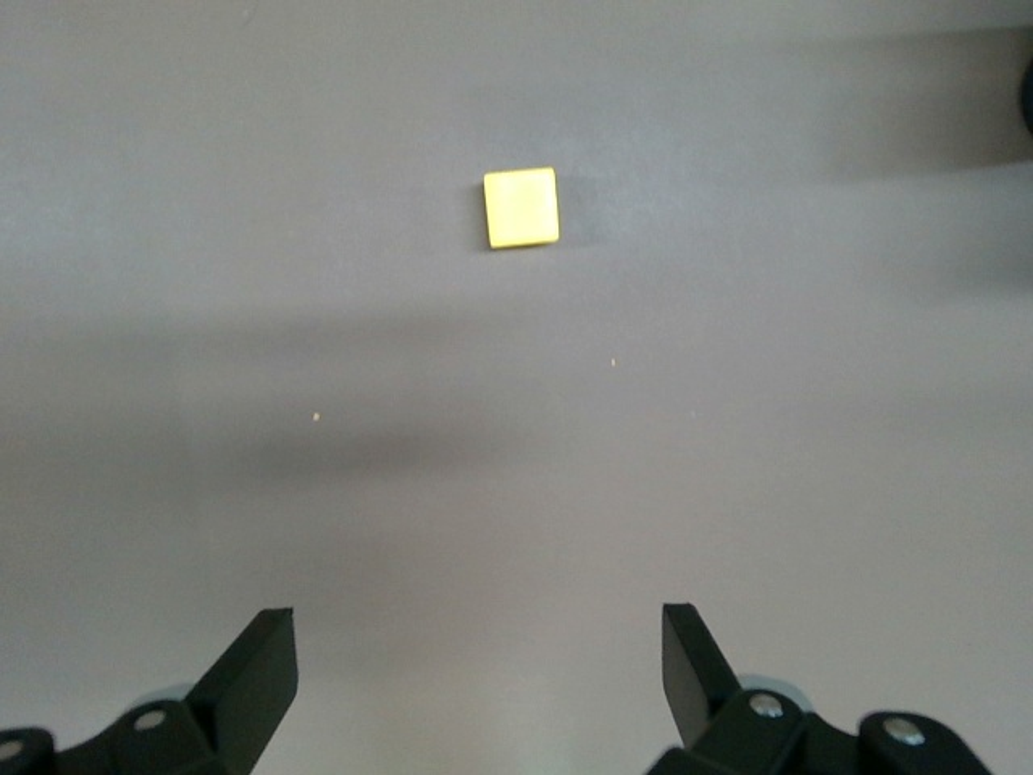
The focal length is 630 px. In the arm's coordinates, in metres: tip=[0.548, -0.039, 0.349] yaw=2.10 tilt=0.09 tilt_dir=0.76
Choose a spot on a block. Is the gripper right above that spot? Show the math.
Block: at (522, 209)
Going straight down, the gripper lands at: (493, 375)
Error right in the image: about 0.024 m
Error up in the image: about 0.128 m
Image right, in the arm's axes = (cos(yaw), sin(yaw)) = (cos(2.10), sin(2.10)) = (-0.505, 0.863)
Image up, in the arm's axes = (-sin(yaw), cos(yaw)) = (-0.863, -0.505)
Move = error right * image right + error up * image up = 0.024 * (-0.505, 0.863) + 0.128 * (-0.863, -0.505) = (-0.123, -0.044) m
New position = tip + move = (0.548, -0.039) + (-0.123, -0.044) = (0.425, -0.083) m
Length of the move = sqrt((-0.123)^2 + (-0.044)^2) = 0.131 m
Lined up (within 0.02 m)? 0.131 >= 0.02, so no
